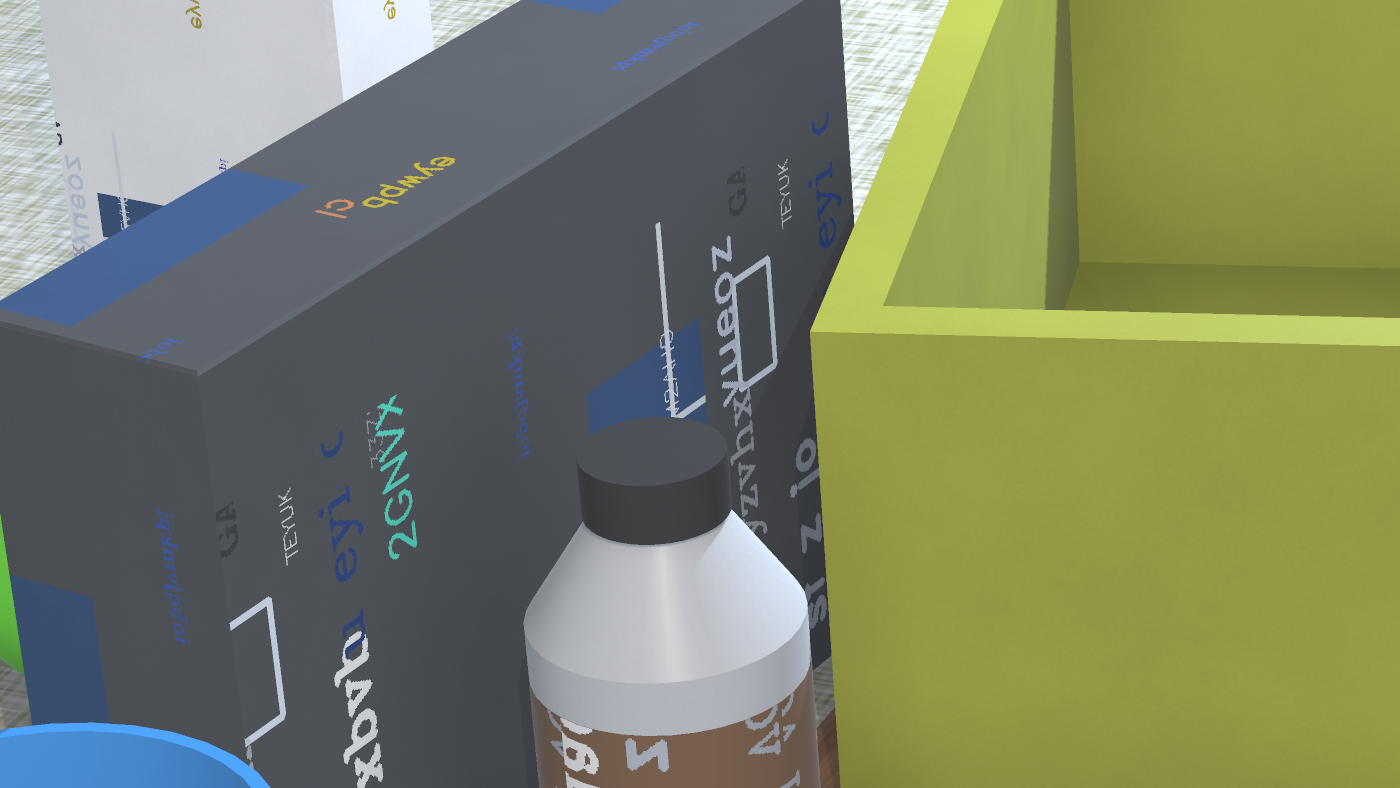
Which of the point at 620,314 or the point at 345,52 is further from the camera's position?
the point at 345,52

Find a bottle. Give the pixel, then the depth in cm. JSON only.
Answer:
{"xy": [668, 629], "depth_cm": 95.2}

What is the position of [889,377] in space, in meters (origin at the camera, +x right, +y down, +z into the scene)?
(0.039, -0.003, 1.004)

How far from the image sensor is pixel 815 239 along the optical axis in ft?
3.55

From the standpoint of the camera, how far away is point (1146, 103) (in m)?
1.28

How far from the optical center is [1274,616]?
101.0 cm

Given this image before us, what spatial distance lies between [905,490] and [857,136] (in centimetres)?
39.4

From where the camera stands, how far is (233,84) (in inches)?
46.61

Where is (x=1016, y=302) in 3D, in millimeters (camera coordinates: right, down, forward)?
(77, -22, 1193)

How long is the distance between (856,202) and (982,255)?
8.64 inches

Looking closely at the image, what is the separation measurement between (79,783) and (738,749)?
0.454ft

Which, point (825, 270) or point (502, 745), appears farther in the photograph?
point (825, 270)

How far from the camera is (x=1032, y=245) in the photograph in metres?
1.22

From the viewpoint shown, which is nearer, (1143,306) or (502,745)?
(502,745)

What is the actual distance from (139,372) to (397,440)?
0.07 m

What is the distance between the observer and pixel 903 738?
1042 mm

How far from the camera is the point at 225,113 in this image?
3.902ft

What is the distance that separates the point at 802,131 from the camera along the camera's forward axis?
3.507ft
